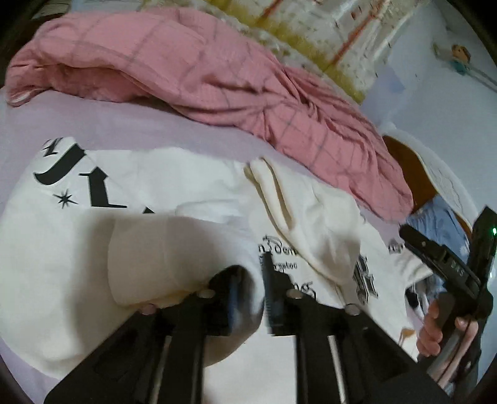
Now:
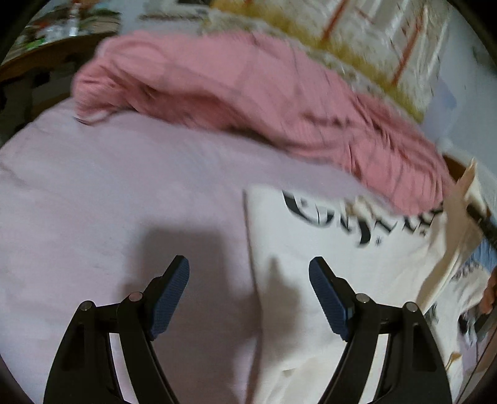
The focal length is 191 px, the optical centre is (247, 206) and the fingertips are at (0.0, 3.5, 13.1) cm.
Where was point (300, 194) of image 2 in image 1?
[185, 153]
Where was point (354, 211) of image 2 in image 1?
[252, 171]
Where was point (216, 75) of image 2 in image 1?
[115, 46]
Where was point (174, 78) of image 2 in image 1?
[79, 53]
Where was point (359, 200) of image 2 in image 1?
[260, 160]
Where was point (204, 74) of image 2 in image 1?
[104, 45]
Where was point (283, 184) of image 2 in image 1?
[171, 145]
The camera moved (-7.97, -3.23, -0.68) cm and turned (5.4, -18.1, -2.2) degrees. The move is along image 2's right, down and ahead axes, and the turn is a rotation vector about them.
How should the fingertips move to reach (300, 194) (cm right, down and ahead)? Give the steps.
Match in image 1: (185, 153)
Lens distortion: too large to triangulate
Estimated depth ~ 25.1 cm
Right of the camera ~ 7.1 cm
Down from the camera ~ -1.7 cm
From the fingertips = (right, down, depth) - fingertips = (7.1, -1.7, 25.1) - (0.0, 3.5, 13.1) = (7.1, -5.2, 12.0) cm
Between the fingers? no
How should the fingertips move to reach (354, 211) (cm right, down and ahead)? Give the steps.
Match in image 1: (252, 171)
Lens distortion: too large to triangulate
Estimated depth ~ 28.9 cm
Right of the camera ~ 18.3 cm
Down from the camera ~ 0.8 cm
From the fingertips = (right, down, depth) - fingertips = (18.3, 0.8, 28.9) - (0.0, 3.5, 13.1) = (18.3, -2.7, 15.8) cm
Between the fingers? no
